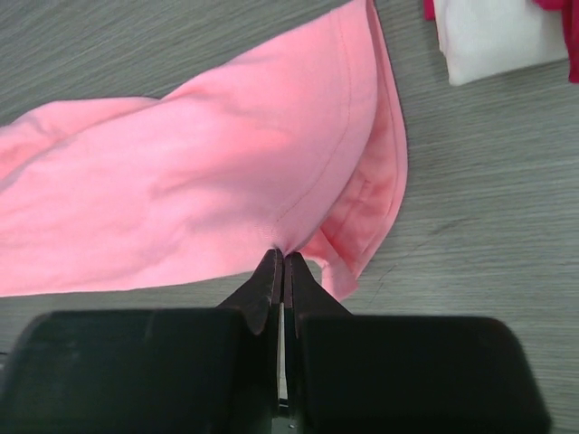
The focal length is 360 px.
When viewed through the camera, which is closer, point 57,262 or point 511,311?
point 511,311

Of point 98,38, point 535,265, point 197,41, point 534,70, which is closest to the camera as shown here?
point 534,70

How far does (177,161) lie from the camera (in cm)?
28.3

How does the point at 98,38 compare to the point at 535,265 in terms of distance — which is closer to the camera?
the point at 535,265

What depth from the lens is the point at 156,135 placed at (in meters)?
0.284

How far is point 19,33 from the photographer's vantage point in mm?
338

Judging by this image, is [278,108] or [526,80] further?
[278,108]

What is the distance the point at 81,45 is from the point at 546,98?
35.4 centimetres

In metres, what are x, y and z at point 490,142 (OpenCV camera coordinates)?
(0.114, -0.042, 0.201)

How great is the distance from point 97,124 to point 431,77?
0.901 feet

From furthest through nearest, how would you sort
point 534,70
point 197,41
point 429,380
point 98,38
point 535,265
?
point 98,38
point 197,41
point 535,265
point 534,70
point 429,380

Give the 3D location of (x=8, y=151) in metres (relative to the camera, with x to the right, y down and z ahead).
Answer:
(-0.290, -0.067, 0.359)

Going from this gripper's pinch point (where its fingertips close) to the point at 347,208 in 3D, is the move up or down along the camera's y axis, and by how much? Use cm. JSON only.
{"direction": "up", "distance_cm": 2.3}

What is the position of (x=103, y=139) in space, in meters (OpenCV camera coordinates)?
(-0.163, -0.067, 0.307)

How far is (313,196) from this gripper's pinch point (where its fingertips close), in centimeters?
9.2

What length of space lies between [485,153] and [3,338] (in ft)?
2.127

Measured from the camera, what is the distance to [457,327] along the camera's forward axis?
34 millimetres

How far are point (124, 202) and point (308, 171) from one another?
180 millimetres

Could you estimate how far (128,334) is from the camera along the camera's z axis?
3.3cm

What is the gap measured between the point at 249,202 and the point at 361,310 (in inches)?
4.49

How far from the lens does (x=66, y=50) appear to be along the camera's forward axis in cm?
31.8

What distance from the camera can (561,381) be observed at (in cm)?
21.6

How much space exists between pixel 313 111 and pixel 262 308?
0.563 feet

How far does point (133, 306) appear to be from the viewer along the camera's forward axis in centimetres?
36.6

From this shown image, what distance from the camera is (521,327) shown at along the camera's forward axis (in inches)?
8.60

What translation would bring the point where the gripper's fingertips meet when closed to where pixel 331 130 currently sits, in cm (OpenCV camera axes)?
(2.9, -7.2, 7.5)

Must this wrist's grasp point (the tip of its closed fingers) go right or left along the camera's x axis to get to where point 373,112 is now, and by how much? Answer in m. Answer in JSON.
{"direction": "right", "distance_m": 0.051}
